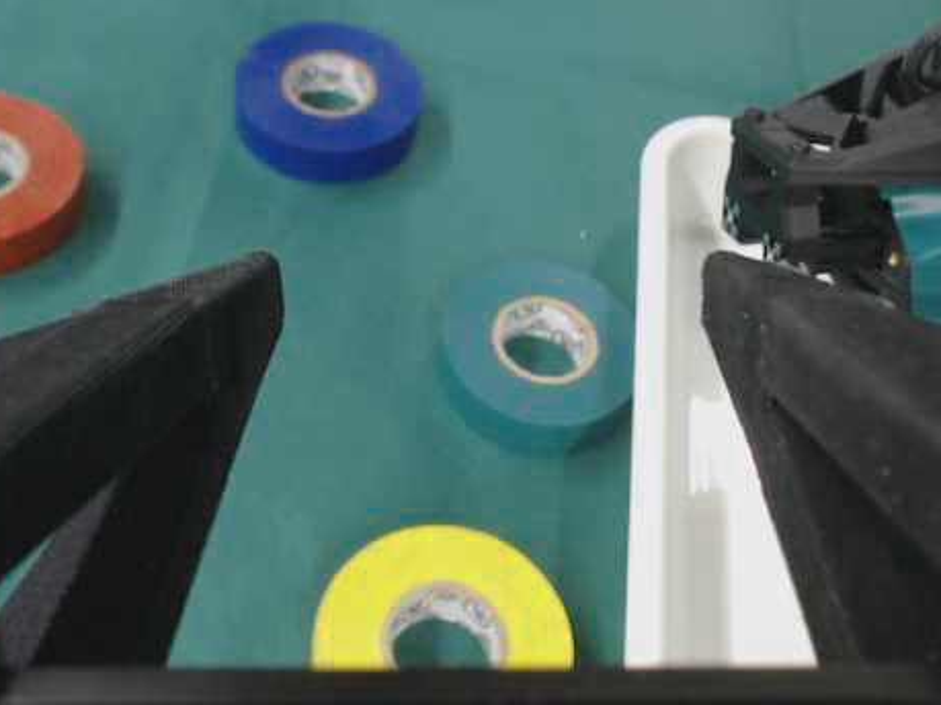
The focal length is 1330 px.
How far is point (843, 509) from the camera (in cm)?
12.5
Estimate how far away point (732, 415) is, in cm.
45.5
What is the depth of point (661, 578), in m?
0.366
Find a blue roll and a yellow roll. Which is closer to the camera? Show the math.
Blue roll: at (329, 95), depth ≈ 52.1 cm
Yellow roll: at (460, 576), depth ≈ 38.2 cm
Comparison: 38.2 < 52.1
Answer: yellow roll
